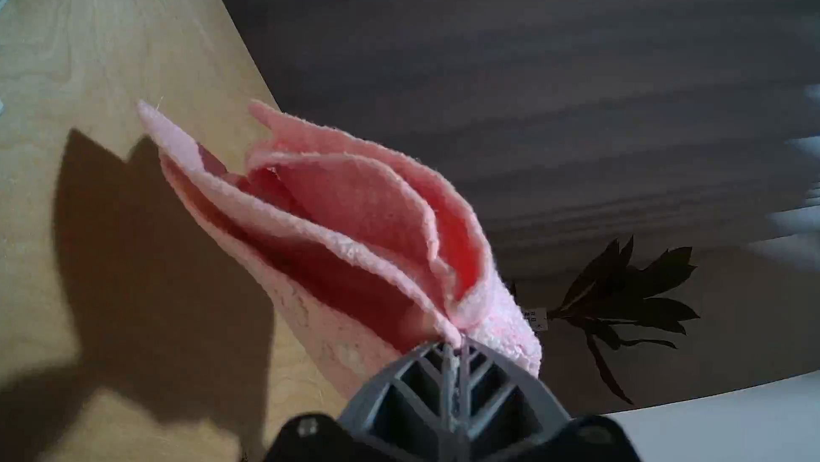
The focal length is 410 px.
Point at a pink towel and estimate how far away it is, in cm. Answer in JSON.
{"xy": [393, 271], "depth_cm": 13.7}
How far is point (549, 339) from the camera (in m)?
1.319
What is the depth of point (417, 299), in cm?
13.2
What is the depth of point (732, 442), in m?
0.783
